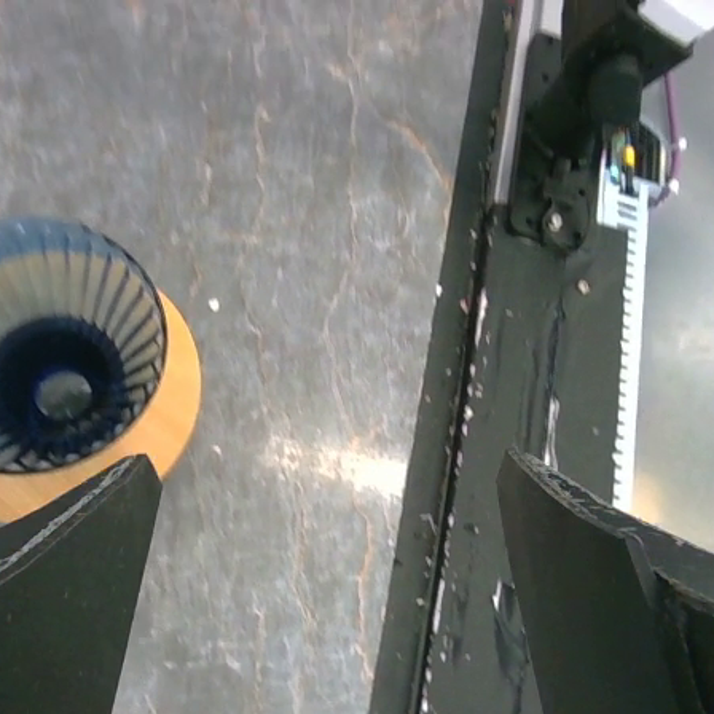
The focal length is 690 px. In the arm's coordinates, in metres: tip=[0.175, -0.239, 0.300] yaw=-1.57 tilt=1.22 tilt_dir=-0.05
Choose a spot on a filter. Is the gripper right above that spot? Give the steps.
Filter: pixel (26, 330)
Spot straight below the gripper: (260, 570)
Offset right in the picture ~ -0.109 m
Offset up in the picture ~ 0.086 m
Picture right, in the arm's axes = (cos(yaw), sin(yaw)) = (cos(-1.57), sin(-1.57)) = (0.001, -1.000)
Picture up, in the arm's axes = (-sin(yaw), cos(yaw)) = (1.000, 0.001)
Move = offset right * picture right + offset up * picture up = -0.109 * (0.001, -1.000) + 0.086 * (1.000, 0.001) = (0.086, 0.109) m
New position = tip + move = (0.175, -0.239) + (0.086, 0.109) = (0.261, -0.130) m
Length of the move = sqrt(0.086**2 + 0.109**2) = 0.139 m
Lined up (within 0.02 m)? 0.139 >= 0.02, so no
